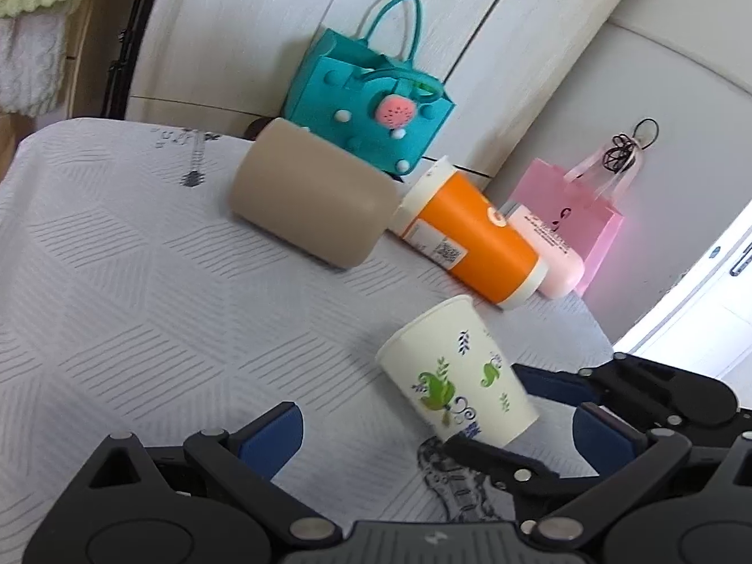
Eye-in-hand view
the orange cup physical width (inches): 2.6
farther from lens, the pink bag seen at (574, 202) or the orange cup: pink bag
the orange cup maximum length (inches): 5.3
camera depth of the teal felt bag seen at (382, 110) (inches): 27.4
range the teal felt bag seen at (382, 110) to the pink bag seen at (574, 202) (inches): 20.4
